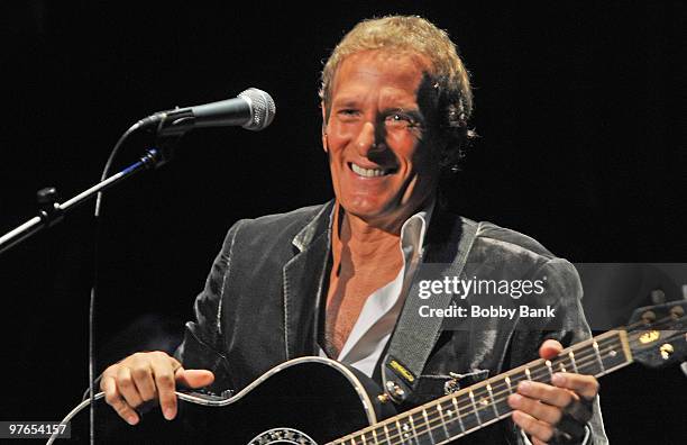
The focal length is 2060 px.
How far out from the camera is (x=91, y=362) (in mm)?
4816

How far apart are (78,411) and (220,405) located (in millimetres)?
494

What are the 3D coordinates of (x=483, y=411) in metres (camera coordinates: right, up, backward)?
(0.36, -0.48, -5.24)

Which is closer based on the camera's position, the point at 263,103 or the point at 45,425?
the point at 263,103

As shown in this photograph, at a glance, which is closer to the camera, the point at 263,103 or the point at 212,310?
the point at 263,103

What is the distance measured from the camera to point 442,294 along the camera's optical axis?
5645 mm

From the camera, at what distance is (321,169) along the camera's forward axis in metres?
5.96

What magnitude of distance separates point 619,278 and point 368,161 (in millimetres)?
768

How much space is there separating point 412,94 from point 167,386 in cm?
105

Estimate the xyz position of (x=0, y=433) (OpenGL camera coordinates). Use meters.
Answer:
(-1.04, -0.64, -6.25)

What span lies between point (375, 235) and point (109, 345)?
93 cm

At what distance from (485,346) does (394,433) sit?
37 centimetres

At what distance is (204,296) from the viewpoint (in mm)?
6055

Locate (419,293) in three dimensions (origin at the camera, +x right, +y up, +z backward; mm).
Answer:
(209, -197, -5676)

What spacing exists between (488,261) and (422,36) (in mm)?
660

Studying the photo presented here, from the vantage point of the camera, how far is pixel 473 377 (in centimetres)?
547

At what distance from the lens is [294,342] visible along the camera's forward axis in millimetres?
5805

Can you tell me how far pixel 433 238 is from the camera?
18.6ft

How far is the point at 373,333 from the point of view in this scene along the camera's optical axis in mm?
5703

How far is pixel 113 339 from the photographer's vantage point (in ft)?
20.2
